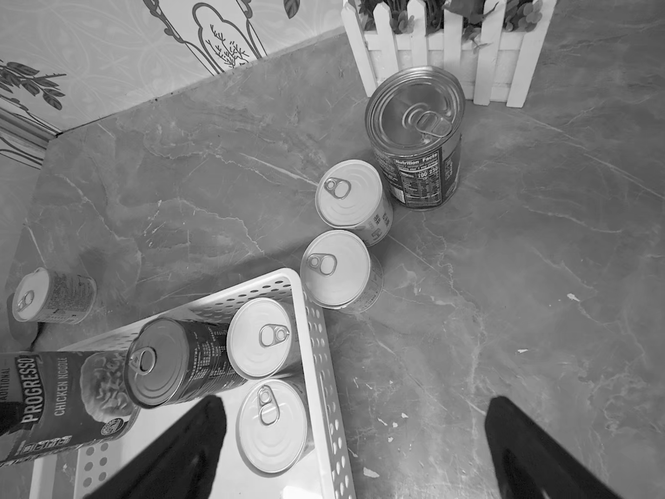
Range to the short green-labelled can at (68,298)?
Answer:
approximately 0.45 metres
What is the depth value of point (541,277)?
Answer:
approximately 0.27 metres
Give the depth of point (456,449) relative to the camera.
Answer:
approximately 0.26 metres
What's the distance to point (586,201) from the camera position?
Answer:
approximately 0.27 metres
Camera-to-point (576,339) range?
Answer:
approximately 0.25 metres
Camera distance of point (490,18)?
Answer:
approximately 0.25 metres
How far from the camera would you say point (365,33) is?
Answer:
approximately 0.32 metres
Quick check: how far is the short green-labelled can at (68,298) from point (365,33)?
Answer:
approximately 0.55 metres
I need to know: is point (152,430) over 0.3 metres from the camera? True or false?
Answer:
true
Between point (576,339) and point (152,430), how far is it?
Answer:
approximately 0.49 metres
